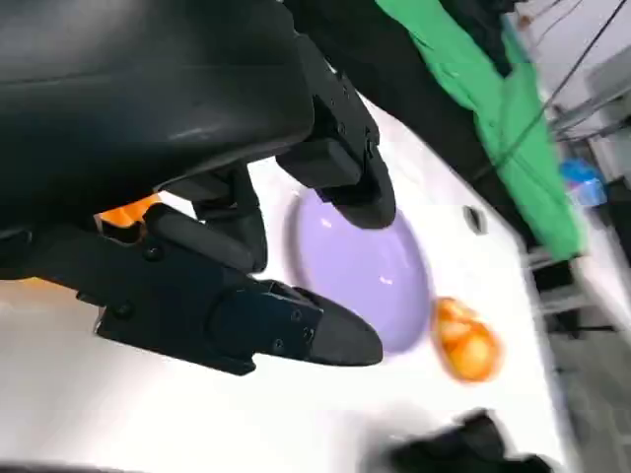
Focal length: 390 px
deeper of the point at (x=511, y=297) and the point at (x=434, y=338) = the point at (x=511, y=297)
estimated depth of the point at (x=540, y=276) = 109.8 cm
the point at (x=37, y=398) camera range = 19.7 cm
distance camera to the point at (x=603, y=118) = 111.3 cm
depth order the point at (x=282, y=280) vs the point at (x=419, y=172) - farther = the point at (x=419, y=172)
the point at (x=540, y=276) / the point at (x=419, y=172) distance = 70.3 cm
